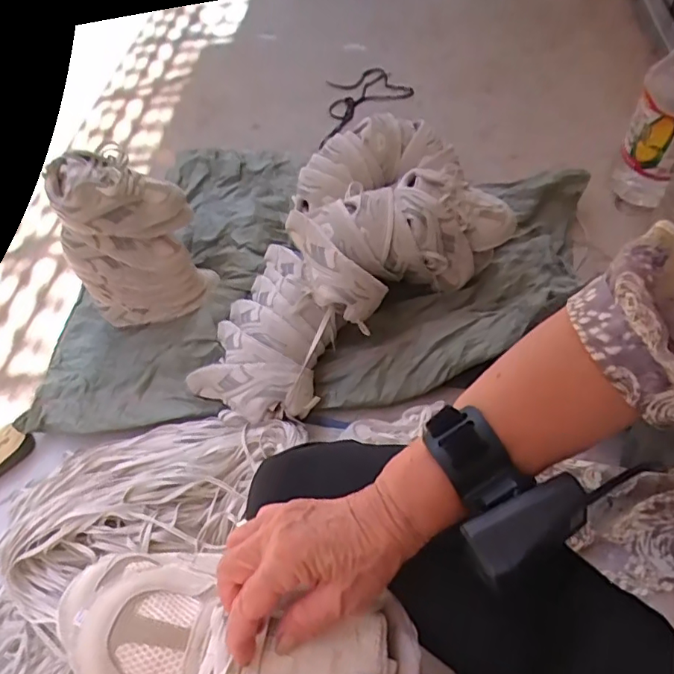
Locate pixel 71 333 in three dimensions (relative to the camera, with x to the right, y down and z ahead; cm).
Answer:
(-55.2, -0.7, 113.9)

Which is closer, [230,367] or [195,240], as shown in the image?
[230,367]

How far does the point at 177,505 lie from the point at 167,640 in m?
0.468

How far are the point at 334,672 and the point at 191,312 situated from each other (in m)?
0.923

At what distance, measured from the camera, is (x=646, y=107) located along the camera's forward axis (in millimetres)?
1151

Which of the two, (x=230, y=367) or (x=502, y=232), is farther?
(x=502, y=232)

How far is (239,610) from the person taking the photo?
0.306m

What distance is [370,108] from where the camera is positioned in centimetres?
181.1

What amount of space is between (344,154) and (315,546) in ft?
3.096

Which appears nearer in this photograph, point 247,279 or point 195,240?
point 247,279

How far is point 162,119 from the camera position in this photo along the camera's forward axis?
166.1 cm

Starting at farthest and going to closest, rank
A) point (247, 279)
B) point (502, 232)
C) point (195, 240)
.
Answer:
point (195, 240), point (247, 279), point (502, 232)

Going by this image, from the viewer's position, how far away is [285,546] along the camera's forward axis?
308 millimetres

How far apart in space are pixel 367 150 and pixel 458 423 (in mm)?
944

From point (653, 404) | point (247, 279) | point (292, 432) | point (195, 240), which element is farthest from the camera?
point (195, 240)

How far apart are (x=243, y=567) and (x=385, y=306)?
77.6 cm

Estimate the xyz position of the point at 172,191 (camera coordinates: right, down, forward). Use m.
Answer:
(-0.303, -0.267, 1.008)

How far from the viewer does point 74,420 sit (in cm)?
95.0

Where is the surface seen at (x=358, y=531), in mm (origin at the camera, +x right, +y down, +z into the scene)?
(12, 111, 312)

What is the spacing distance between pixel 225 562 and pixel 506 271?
2.988ft

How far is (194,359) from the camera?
40.25 inches

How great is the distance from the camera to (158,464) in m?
0.802

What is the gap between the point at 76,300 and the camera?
1.176 meters
